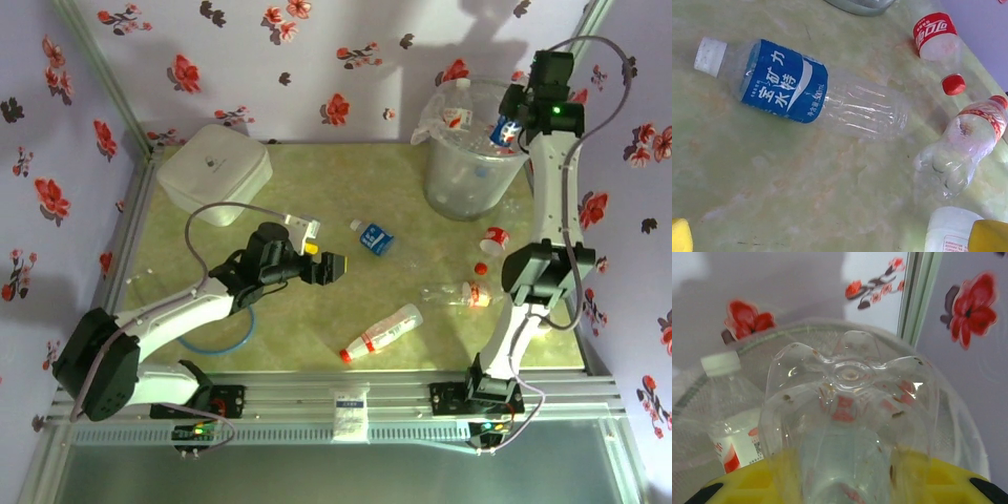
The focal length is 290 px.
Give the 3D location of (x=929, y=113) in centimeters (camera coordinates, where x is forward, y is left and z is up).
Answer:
(42.8, -12.9, 1.8)

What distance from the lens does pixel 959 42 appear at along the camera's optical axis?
1.517 feet

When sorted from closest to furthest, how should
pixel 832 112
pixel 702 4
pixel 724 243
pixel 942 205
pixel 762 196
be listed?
pixel 724 243, pixel 762 196, pixel 832 112, pixel 702 4, pixel 942 205

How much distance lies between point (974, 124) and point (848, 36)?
20.5 cm

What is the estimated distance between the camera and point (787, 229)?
0.810 feet

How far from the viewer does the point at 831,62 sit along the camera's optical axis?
1.227ft

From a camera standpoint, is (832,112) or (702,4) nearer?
(832,112)

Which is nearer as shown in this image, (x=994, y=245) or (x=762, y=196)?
(x=994, y=245)

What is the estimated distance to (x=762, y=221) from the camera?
0.784ft

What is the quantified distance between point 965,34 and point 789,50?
518mm

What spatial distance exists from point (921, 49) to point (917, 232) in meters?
0.29

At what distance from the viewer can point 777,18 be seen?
1.183 ft

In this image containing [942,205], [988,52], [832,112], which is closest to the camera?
[832,112]

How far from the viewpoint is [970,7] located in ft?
2.04

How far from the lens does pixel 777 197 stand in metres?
0.26

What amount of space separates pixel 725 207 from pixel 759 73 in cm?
11.2

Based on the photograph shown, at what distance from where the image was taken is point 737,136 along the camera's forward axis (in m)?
0.26

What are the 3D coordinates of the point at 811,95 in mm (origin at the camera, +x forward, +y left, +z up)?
(259, 25, 27)

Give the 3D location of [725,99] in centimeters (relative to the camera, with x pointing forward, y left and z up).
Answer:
(27.3, 10.9, 2.5)

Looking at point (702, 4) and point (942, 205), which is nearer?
point (702, 4)

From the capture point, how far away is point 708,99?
0.26 metres

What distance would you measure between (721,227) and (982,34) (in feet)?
2.05

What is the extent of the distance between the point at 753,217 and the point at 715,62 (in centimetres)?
13.3
